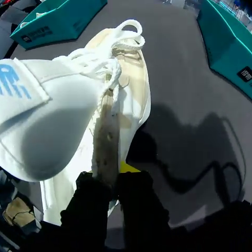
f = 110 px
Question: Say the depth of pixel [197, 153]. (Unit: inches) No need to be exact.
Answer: 8

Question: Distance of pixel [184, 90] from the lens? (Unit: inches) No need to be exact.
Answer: 8

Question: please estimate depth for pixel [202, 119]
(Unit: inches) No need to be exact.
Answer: 8

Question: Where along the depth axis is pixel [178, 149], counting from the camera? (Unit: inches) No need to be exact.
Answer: 8

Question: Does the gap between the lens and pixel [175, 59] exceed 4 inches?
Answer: yes

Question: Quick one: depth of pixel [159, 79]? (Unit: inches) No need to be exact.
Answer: 9

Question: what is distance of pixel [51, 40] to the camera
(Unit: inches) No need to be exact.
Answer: 10

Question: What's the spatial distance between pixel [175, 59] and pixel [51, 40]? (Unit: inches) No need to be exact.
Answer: 16

